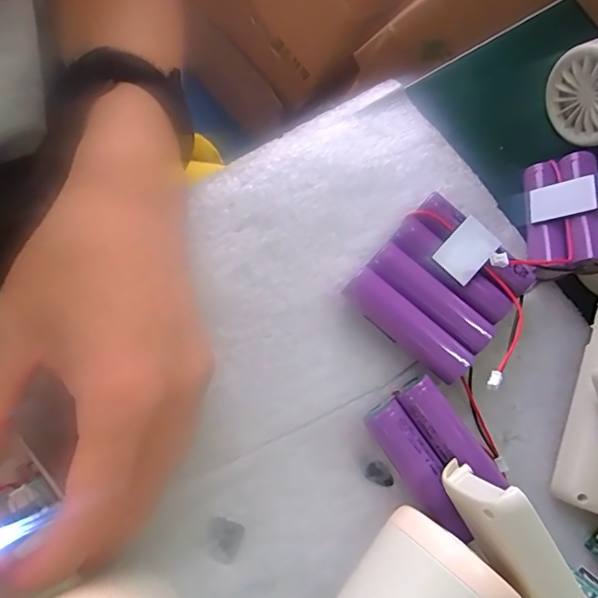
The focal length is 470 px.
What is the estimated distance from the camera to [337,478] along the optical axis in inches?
8.48

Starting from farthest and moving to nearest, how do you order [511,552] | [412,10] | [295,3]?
[295,3], [412,10], [511,552]

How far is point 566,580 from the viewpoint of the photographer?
6.35 inches

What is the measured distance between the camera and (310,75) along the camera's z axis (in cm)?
74.6

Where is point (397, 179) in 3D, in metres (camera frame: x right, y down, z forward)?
(0.054, -0.065, 0.256)

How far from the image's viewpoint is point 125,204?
17.3cm

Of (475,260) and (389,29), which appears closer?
(475,260)

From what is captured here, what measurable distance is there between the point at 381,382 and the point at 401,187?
0.106 m

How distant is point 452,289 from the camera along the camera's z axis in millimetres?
225

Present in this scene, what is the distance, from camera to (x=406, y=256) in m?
0.227

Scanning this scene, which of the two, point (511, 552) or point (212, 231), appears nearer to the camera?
point (511, 552)

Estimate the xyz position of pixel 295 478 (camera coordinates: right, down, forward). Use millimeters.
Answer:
(-1, 81, 213)

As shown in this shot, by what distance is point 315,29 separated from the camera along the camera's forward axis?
71.8 centimetres

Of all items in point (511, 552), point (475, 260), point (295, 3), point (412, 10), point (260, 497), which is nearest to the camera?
point (511, 552)

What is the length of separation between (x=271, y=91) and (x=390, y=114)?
590 millimetres

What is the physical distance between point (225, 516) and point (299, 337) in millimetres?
86

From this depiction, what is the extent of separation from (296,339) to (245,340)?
0.025m

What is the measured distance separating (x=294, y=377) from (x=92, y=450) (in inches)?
3.73

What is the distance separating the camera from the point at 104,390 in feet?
0.507

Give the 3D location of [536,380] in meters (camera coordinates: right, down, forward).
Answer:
(0.120, 0.041, 0.238)

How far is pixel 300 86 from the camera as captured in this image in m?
0.765

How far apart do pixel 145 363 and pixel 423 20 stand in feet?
1.737

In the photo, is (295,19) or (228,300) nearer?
(228,300)
